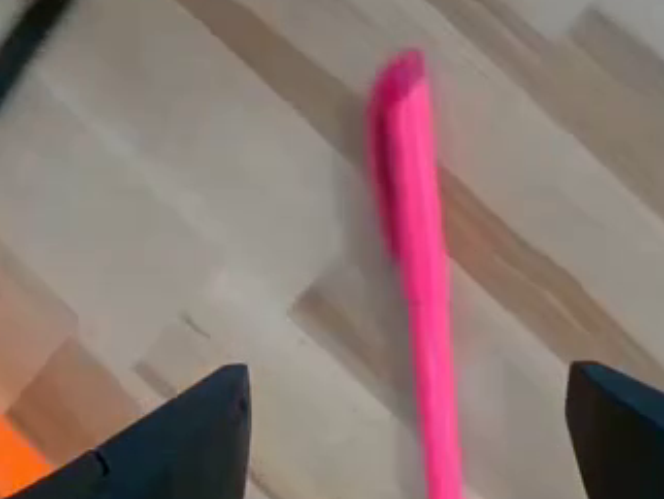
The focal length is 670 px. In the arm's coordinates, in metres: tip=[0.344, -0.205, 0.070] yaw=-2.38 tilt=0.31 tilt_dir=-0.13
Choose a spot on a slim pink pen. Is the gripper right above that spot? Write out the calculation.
Slim pink pen: at (419, 295)
Going straight down, the gripper lands at: (446, 313)
Gap right in the picture ≈ -0.007 m
Gap up in the picture ≈ 0.005 m
Picture right, in the arm's axes = (cos(yaw), sin(yaw)) = (cos(-2.38), sin(-2.38)) = (-0.724, -0.690)
Picture up, in the arm's axes = (-sin(yaw), cos(yaw)) = (0.690, -0.724)
Move = gap right × picture right + gap up × picture up = -0.007 × (-0.724, -0.690) + 0.005 × (0.690, -0.724) = (0.009, 0.001) m
New position = tip + move = (0.344, -0.205) + (0.009, 0.001) = (0.353, -0.204) m
Distance to move = √(0.009² + 0.001²) = 0.009 m
Lined up (within 0.02 m)? 0.009 < 0.02, so yes
